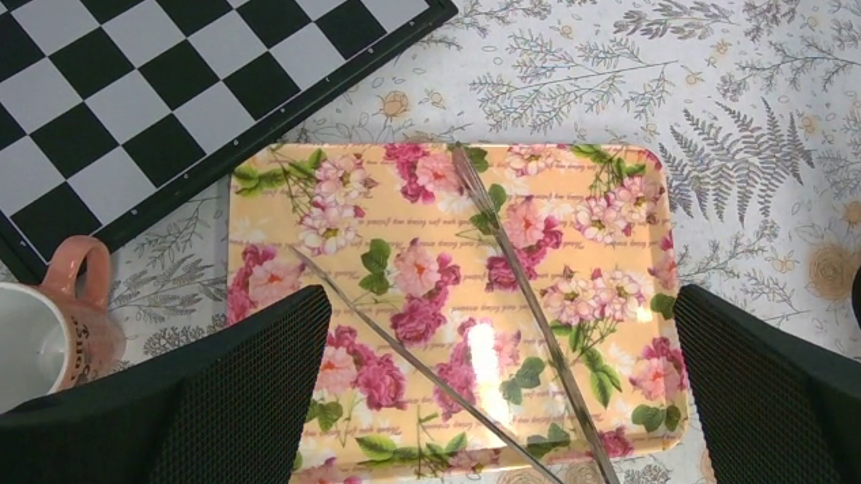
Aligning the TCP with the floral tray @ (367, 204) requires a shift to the left.
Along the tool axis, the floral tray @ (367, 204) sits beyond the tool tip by 7.0 inches.
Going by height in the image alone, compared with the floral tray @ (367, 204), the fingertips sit lower.
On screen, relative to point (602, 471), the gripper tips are higher.
